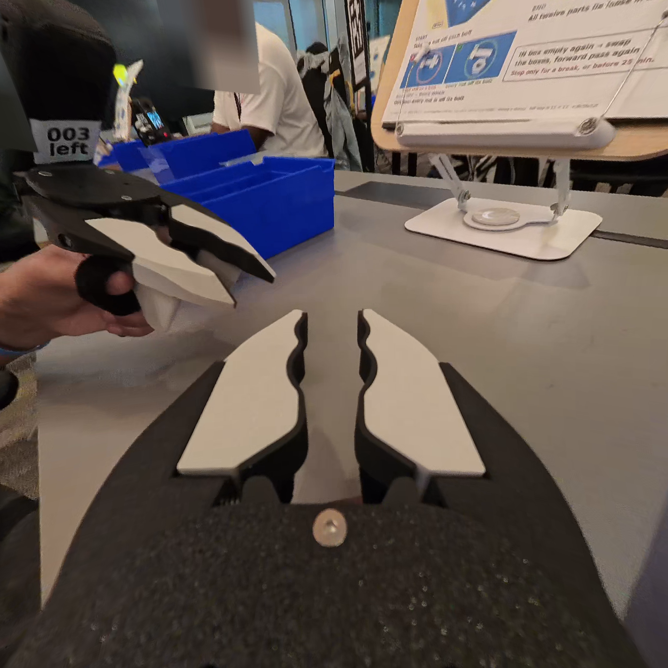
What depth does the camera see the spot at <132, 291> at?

182 millimetres

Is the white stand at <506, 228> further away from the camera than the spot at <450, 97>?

yes

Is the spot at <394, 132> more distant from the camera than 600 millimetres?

no

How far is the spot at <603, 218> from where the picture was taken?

386 millimetres

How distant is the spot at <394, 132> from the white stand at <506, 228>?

200 millimetres

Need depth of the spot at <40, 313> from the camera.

212 millimetres

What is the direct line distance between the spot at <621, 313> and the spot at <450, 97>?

284 millimetres

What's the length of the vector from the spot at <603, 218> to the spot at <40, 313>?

634 millimetres

